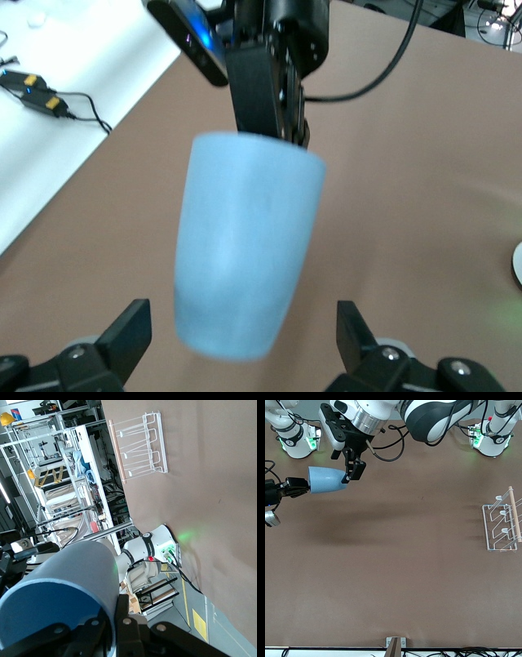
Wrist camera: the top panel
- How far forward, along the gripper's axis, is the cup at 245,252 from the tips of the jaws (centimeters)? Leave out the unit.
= 3.6
